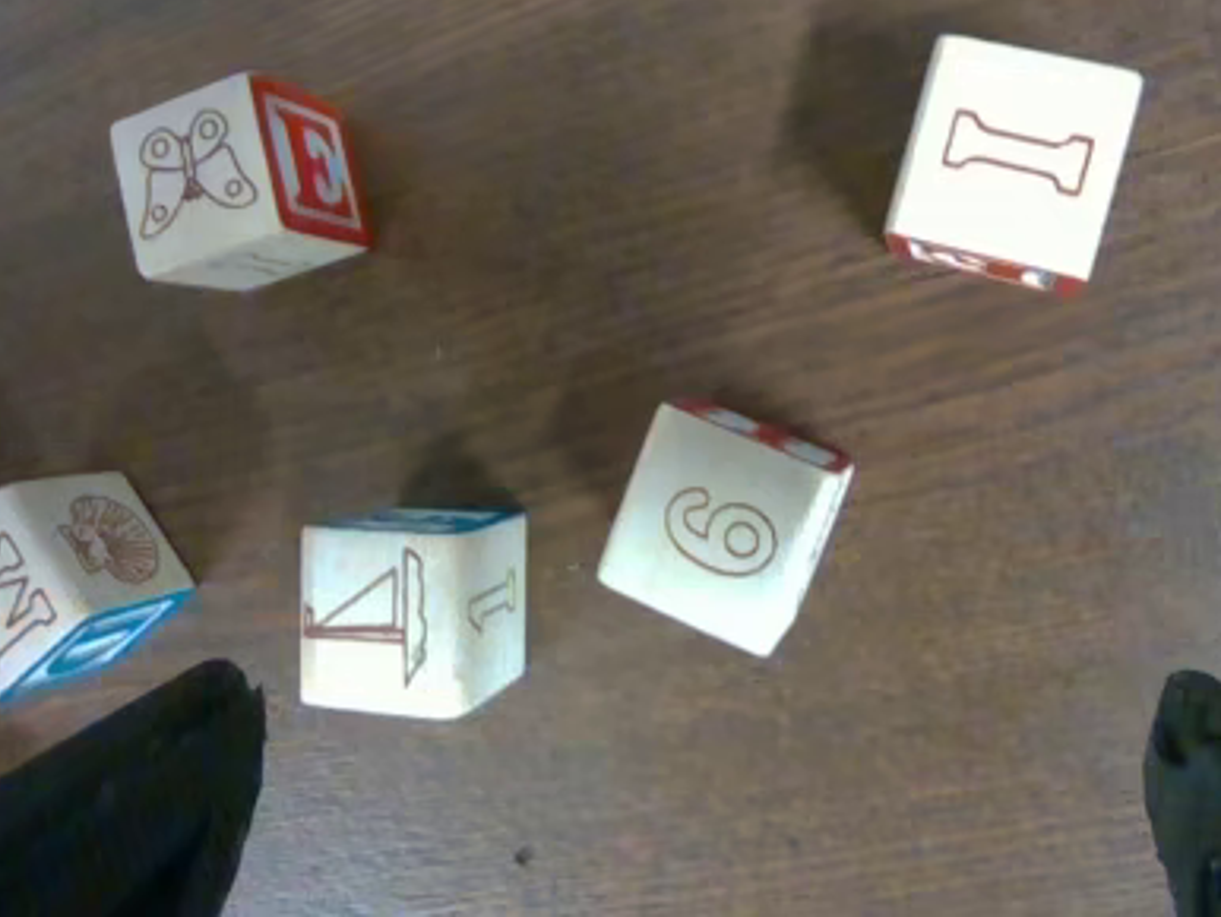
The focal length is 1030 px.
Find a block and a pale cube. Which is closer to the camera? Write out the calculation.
Block: pixel (741, 488), depth ≈ 15.7 cm
Pale cube: pixel (241, 191), depth ≈ 17.9 cm
Comparison: 15.7 < 17.9
Answer: block
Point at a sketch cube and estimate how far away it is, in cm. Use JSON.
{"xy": [52, 583], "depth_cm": 18.6}
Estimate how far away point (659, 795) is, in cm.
19.0
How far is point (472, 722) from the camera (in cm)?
19.9
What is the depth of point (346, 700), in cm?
17.2
